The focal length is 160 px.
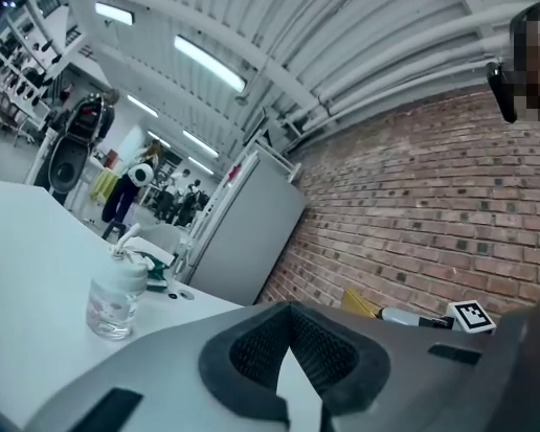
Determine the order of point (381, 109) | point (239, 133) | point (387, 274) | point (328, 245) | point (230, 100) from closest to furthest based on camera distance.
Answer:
1. point (387, 274)
2. point (328, 245)
3. point (381, 109)
4. point (230, 100)
5. point (239, 133)

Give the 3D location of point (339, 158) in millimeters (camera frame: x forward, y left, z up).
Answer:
(1327, -629, 538)

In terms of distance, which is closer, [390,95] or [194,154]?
[390,95]

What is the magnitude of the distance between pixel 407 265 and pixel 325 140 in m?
1.746

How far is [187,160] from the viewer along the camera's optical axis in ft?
15.204

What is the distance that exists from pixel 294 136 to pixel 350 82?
1216 millimetres

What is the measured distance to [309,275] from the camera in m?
0.911

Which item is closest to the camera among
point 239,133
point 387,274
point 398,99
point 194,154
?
point 387,274

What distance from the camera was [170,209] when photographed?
14.165 feet

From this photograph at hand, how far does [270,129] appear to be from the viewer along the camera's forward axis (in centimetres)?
228.6

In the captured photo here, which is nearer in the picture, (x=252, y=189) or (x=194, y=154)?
(x=252, y=189)

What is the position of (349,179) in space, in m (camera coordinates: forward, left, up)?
(1.073, -0.580, 0.278)

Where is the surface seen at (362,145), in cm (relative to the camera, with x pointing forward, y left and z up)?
(113.2, -75.8, 59.8)

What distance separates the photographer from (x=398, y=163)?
75.5 cm

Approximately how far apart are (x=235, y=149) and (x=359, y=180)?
381.4cm

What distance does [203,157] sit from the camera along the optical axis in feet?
14.673

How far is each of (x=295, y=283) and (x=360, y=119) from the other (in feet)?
5.693

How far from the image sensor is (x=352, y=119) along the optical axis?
1.591 meters

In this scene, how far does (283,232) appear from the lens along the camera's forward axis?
3.815 ft

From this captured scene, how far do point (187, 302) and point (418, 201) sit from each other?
102.4cm

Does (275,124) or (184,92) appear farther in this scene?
(184,92)

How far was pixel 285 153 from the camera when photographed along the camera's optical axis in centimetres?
266.6

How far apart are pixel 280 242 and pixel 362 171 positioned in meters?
0.792
